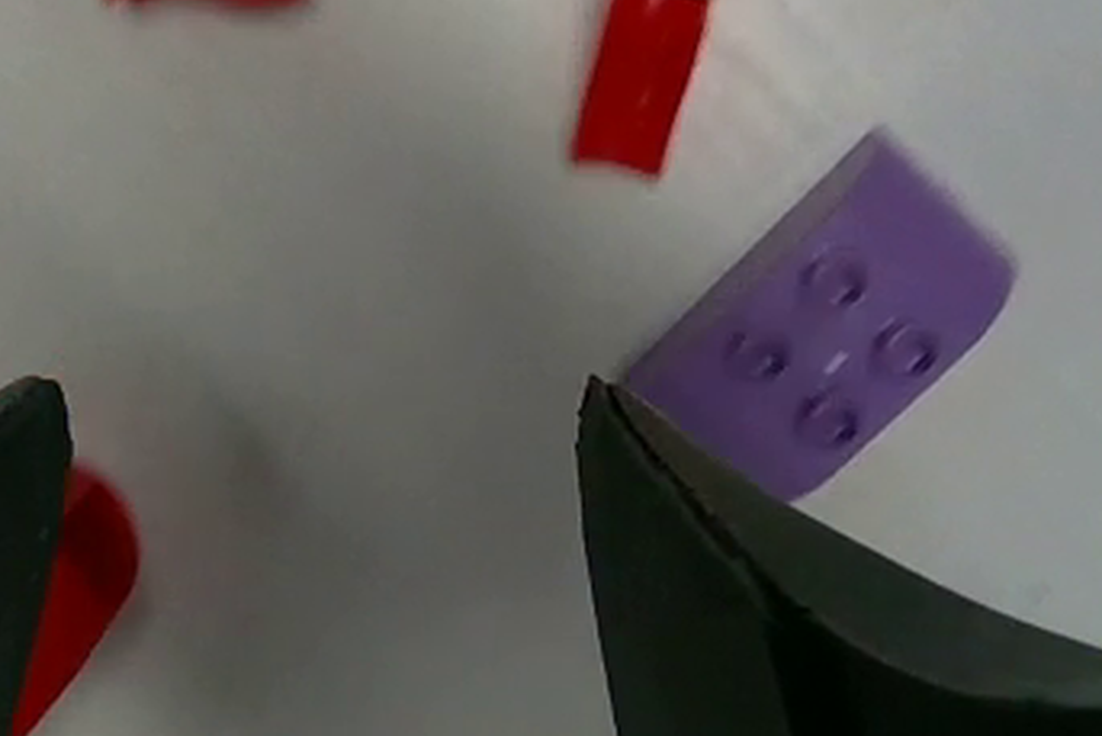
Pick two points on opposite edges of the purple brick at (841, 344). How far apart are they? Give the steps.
Physical span ≈ 3.4 cm
Edge pixels: (751, 252), (904, 409)
Apparent span = √((904 − 751)² + (409 − 252)²) = 219 px
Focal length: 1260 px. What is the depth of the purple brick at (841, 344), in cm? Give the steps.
Distance from the camera = focal length × physical span ÷ apparent span = 1260 × 3.4 ÷ 219 = 19.6 cm
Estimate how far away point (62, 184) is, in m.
0.227
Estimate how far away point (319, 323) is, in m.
0.227
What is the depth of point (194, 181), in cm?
22.5
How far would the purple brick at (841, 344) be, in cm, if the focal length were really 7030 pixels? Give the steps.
Distance from the camera = focal length × physical span ÷ apparent span = 7030 × 3.4 ÷ 219 = 109.1 cm
